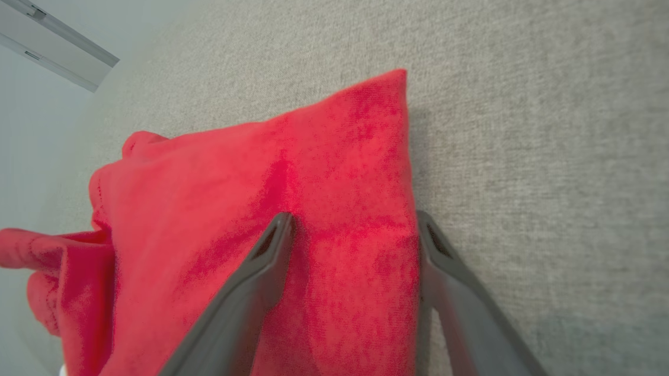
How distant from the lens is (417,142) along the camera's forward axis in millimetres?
105

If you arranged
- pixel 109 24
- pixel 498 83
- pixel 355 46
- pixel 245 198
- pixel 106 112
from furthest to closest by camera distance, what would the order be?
pixel 109 24
pixel 106 112
pixel 355 46
pixel 245 198
pixel 498 83

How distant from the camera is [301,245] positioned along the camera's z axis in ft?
0.350

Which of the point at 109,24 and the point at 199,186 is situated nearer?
the point at 199,186

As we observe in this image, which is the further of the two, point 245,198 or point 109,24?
point 109,24

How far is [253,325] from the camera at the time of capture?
0.228 feet

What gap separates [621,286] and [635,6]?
82 mm

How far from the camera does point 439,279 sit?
0.073 metres

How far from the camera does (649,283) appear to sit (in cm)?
6.3

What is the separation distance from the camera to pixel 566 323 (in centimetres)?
6.9

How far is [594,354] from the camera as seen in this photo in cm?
6.4

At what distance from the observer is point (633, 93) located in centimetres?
7.5

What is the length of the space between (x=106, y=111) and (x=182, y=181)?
0.327 metres

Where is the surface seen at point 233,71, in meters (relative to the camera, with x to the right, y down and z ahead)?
(-0.067, -0.078, 0.197)

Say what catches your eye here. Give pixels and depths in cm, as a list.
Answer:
- garment (258, 192): 11.5 cm

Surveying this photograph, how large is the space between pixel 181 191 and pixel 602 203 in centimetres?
15.1

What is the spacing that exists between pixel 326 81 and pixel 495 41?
2.86 inches

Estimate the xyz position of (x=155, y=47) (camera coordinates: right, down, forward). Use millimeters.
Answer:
(-209, -164, 341)
